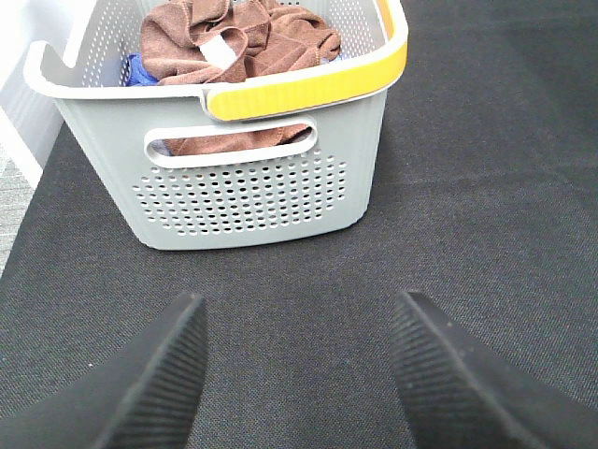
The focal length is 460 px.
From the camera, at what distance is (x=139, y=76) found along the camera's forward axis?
19.40 inches

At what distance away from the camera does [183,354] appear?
0.100 metres

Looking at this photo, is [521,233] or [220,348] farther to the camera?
[521,233]

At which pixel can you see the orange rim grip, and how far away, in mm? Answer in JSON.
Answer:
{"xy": [308, 89], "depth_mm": 295}

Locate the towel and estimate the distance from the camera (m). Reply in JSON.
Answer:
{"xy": [242, 55], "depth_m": 0.455}

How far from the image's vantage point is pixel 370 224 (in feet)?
1.474

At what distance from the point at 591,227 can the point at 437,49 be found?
32.3 cm

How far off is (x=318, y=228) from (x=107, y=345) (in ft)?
0.667

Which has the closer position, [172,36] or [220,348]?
[220,348]

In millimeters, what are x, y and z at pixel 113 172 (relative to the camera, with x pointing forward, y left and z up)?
(354, 140, 24)

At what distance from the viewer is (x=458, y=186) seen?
0.475 m

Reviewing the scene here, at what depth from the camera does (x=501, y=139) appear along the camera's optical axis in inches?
20.32

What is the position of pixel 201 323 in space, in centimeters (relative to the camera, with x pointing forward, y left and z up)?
(11.5, 2.4, -3.0)

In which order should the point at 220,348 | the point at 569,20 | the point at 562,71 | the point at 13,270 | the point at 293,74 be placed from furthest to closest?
the point at 569,20 > the point at 562,71 > the point at 13,270 > the point at 220,348 > the point at 293,74

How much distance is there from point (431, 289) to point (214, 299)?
188 mm

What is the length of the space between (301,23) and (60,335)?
16.65 inches

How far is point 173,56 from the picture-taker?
18.05 inches

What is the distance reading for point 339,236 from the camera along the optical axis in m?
0.441

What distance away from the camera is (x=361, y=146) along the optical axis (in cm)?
36.5
